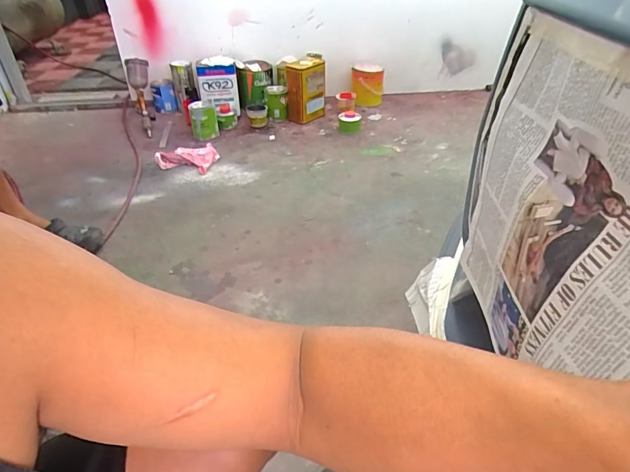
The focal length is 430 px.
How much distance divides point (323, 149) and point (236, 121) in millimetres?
447

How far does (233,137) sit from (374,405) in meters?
1.649

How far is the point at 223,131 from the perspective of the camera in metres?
1.853

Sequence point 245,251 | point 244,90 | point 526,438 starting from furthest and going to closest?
1. point 244,90
2. point 245,251
3. point 526,438

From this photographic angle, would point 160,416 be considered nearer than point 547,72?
Yes

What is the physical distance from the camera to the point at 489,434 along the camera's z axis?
0.201 m

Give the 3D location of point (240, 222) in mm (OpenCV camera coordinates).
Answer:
(-228, -40, 1308)

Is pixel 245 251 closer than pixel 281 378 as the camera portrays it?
No

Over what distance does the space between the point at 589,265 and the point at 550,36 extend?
0.208 meters

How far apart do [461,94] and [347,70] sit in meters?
0.594

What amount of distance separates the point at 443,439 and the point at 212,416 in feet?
0.400

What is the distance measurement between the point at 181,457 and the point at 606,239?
1.173ft

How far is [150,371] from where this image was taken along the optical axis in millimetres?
216

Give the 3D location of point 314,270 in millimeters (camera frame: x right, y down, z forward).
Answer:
(-2, 92, 1138)

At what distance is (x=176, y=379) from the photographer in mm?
221

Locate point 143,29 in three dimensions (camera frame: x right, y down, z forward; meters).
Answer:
(-0.766, -0.923, 1.903)

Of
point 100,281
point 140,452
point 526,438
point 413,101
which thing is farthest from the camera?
point 413,101

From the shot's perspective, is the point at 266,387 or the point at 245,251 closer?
the point at 266,387

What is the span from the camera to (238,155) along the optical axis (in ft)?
5.412

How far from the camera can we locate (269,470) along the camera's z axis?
70.6 cm

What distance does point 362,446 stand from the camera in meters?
0.239

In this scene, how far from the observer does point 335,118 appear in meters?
1.906

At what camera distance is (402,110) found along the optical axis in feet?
6.636
